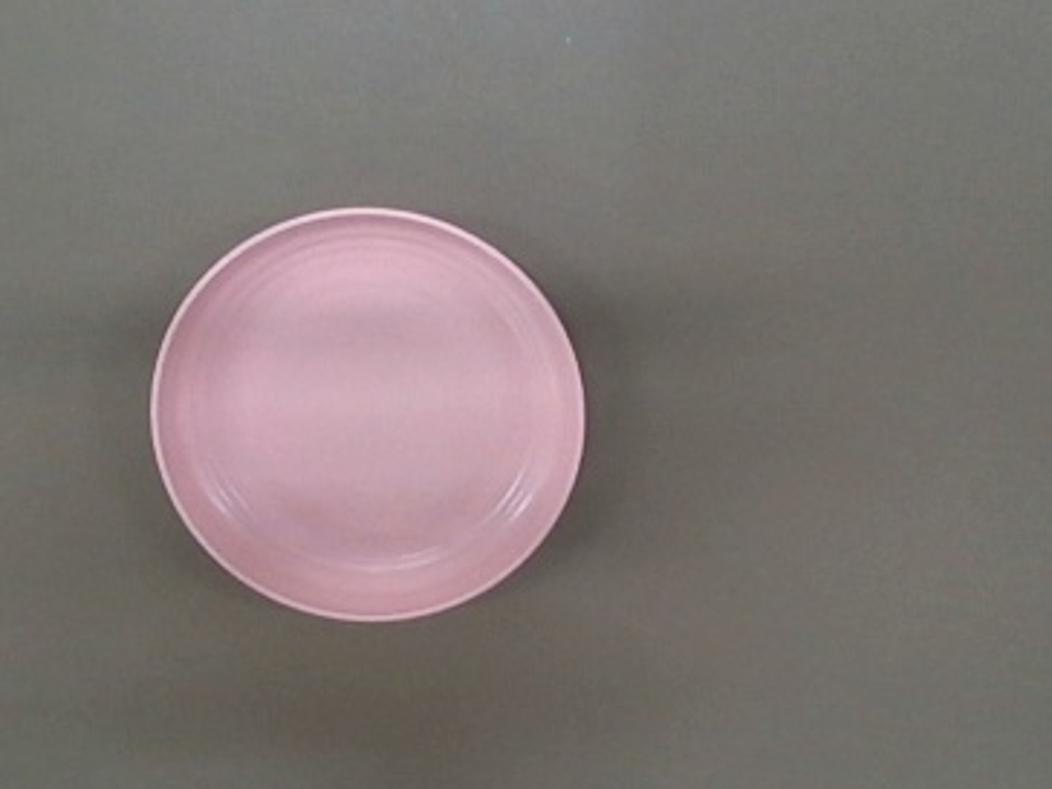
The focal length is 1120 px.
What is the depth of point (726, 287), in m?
0.523
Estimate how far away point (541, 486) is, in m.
0.534
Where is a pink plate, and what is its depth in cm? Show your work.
Location: (365, 400)
Endpoints: (154, 414), (582, 414)
Span in the image = 582 - 154 = 428 px
True span: about 19.6 cm
Distance from the camera = focal length * true span / span in the image = 1120 * 19.6 / 428 = 51.3 cm
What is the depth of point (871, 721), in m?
0.593
